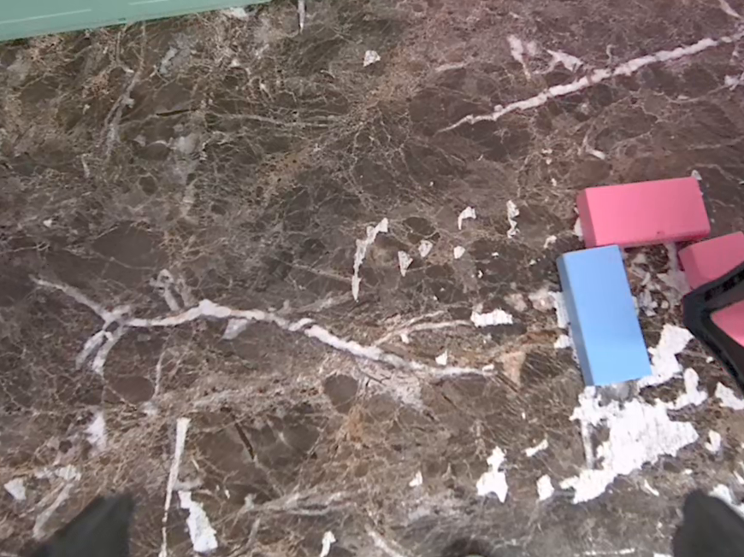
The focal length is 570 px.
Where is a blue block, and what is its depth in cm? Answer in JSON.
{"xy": [612, 354], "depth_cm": 26.9}
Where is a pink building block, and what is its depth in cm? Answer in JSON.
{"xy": [704, 261], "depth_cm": 28.5}
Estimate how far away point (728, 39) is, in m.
0.339
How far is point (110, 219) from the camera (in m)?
0.295
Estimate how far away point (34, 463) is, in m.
0.262
